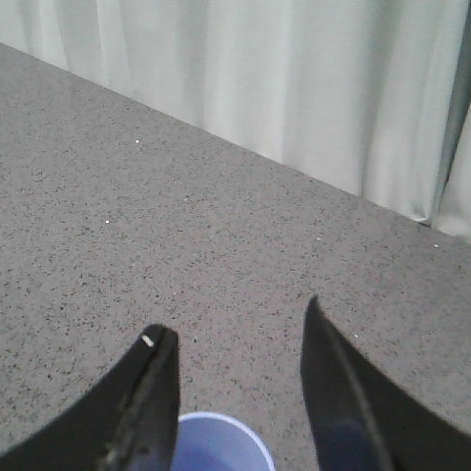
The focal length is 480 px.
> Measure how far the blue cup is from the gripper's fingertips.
Around 7.6 inches
